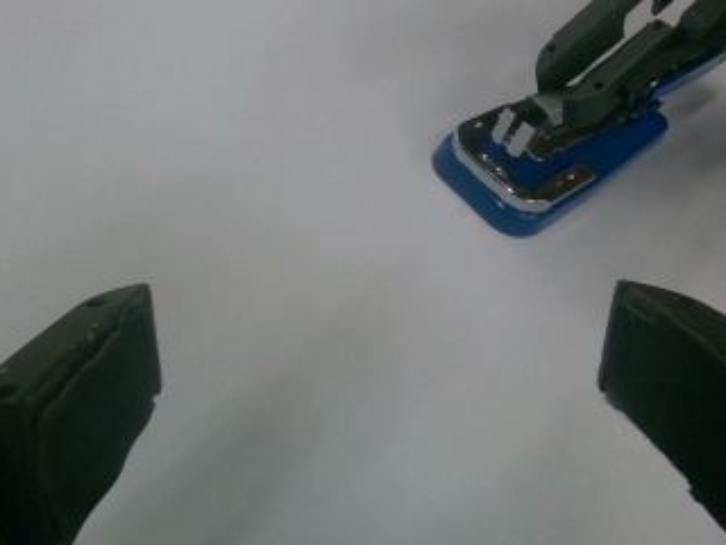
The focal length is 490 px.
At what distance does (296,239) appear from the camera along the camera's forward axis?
0.611 ft

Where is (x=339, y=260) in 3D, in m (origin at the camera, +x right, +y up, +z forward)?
(-0.009, 0.005, 0.185)

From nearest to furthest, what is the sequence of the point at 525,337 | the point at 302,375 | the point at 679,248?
the point at 302,375
the point at 525,337
the point at 679,248

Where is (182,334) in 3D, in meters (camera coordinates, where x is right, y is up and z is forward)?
(-0.058, -0.020, 0.155)

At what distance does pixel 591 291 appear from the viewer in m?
0.203

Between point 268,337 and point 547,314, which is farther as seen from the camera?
point 547,314

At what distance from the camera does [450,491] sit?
14.6 centimetres

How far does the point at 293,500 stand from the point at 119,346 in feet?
0.269

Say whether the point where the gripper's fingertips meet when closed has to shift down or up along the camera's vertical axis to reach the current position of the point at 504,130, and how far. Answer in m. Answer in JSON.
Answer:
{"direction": "up", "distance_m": 0.063}

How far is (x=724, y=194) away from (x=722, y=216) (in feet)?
0.064

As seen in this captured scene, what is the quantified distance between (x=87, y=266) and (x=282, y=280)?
0.218ft

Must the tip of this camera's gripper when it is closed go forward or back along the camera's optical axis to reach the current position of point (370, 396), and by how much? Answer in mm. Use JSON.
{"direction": "forward", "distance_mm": 44}

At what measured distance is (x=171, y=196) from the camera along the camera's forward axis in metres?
0.185

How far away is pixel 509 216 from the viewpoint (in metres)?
0.206

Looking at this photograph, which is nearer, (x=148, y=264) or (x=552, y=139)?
(x=148, y=264)

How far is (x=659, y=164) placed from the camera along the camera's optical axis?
0.261m

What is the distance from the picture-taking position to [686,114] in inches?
11.61

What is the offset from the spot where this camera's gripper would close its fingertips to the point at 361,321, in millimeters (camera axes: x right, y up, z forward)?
(-2, -9, 59)

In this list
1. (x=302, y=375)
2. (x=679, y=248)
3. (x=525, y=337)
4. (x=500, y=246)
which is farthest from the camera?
(x=679, y=248)

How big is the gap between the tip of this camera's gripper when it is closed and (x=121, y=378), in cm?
5.6

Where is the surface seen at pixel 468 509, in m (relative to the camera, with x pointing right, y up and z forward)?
(0.030, -0.069, 0.145)

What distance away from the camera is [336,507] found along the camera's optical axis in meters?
0.137

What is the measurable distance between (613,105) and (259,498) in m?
0.196

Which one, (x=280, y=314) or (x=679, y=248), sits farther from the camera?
(x=679, y=248)

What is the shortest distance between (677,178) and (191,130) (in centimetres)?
23.7

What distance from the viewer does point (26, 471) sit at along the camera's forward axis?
5.5cm

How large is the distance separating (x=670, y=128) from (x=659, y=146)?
0.91 inches
